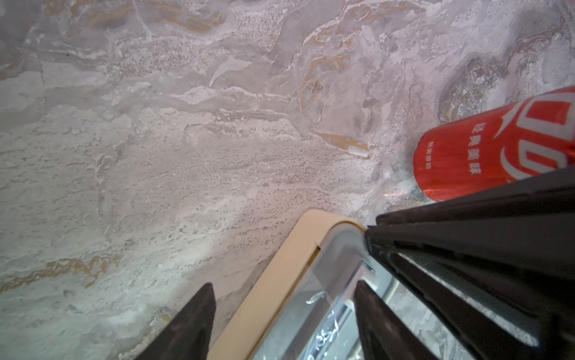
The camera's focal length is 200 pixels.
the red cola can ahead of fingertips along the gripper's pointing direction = 2 inches
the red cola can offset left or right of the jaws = right: 5 inches
